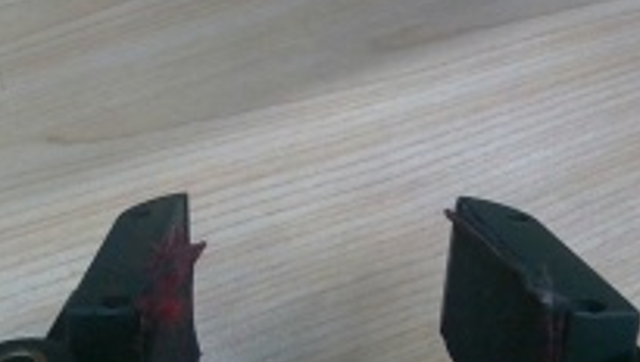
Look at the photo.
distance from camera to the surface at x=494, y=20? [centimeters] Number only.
20.6

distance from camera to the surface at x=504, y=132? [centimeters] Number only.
17.7

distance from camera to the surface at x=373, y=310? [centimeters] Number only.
14.0

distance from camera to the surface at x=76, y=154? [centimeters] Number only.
16.1

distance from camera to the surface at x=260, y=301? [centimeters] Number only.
13.9

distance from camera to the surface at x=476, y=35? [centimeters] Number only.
20.1

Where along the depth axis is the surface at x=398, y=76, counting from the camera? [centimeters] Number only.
18.7

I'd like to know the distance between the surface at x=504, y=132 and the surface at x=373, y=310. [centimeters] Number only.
6.4

